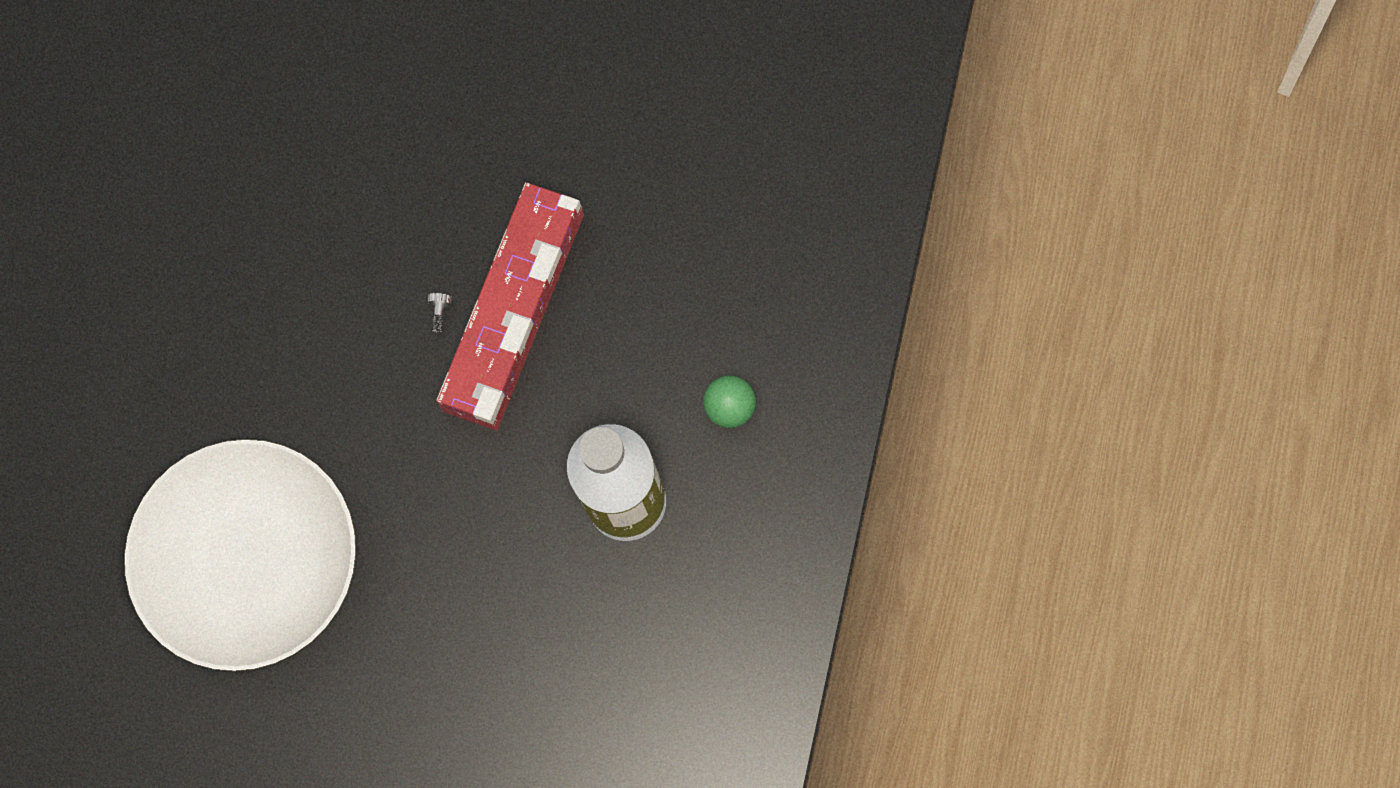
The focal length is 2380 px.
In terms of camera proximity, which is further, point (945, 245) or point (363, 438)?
point (945, 245)

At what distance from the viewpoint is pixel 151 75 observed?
191.7 cm

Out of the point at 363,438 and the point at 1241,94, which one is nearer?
the point at 363,438

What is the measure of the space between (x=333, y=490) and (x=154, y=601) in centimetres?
15.9

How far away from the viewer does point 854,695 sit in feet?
8.23

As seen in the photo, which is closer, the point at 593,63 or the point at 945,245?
the point at 593,63

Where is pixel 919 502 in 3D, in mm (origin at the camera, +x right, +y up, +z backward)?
(236, -117, -2554)

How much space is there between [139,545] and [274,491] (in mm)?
108

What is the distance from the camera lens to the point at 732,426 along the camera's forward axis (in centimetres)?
179.4

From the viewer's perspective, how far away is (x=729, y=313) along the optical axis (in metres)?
1.84

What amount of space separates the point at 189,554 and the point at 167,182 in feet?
1.00

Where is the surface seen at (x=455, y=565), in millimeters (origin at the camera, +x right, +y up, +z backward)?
(-186, -130, -1804)

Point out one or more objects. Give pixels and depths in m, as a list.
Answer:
- bolt [439,309]: 1.840 m
- bowl [239,555]: 1.812 m

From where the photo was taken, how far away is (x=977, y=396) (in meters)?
2.58

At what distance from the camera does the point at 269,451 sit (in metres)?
1.79

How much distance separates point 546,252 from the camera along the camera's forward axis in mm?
1820

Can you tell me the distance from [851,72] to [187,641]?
675 mm

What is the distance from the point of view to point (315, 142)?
1894 millimetres
